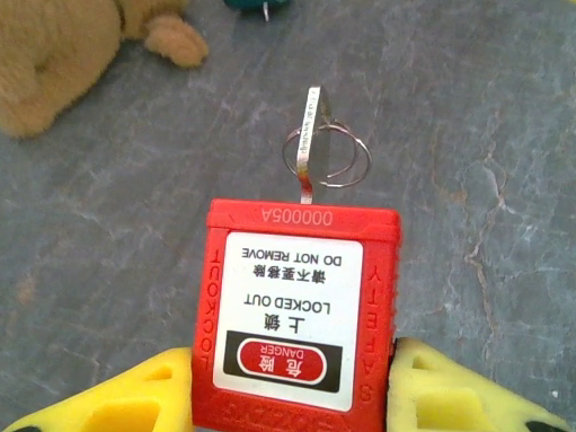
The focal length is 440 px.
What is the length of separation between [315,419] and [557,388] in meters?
0.199

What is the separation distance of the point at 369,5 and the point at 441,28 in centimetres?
7.5

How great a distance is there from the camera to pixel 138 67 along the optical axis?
1.314 ft

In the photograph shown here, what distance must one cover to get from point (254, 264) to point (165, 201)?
0.780 feet

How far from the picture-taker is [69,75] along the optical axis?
0.352 metres

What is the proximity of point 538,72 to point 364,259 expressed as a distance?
1.150ft

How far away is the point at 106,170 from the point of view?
13.06 inches

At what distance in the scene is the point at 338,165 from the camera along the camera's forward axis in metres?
0.315

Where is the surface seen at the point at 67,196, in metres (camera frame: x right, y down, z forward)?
(-0.161, -0.014, 0.321)

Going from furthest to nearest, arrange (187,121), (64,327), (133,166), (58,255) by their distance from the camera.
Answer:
(187,121) → (133,166) → (58,255) → (64,327)

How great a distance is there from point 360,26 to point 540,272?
0.269 meters

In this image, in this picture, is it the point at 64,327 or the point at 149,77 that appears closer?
the point at 64,327

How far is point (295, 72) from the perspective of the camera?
0.376 m

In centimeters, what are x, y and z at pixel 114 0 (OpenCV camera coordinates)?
(-14.9, -18.5, 37.5)

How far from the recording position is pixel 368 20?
41.0 cm

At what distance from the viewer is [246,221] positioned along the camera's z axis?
8.9cm

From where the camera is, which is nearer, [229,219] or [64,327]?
[229,219]

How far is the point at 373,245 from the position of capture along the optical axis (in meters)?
0.081

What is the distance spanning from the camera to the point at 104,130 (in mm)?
357

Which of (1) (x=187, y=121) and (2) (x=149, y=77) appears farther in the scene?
(2) (x=149, y=77)

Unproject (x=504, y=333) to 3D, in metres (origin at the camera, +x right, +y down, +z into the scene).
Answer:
(0.117, 0.063, 0.239)

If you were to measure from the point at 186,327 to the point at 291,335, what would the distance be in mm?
189

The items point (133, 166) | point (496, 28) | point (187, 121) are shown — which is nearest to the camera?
point (133, 166)
